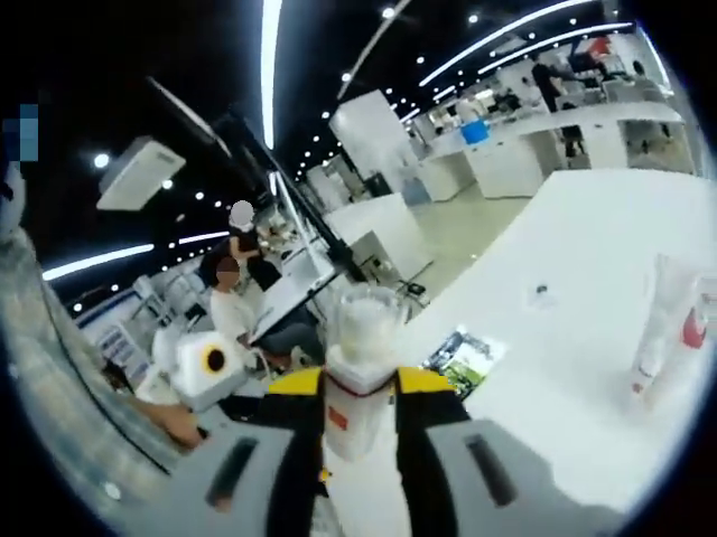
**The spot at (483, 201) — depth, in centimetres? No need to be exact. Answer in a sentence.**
The distance between the lens and the spot at (483, 201) is 263 cm.

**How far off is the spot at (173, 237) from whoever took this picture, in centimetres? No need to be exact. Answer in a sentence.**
The range from the camera to the spot at (173, 237) is 420 cm.

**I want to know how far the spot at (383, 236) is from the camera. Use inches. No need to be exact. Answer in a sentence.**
Relative to the camera, the spot at (383, 236) sits at a depth of 76 in.

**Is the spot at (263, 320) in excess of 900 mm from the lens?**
no

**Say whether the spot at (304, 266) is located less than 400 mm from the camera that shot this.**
no

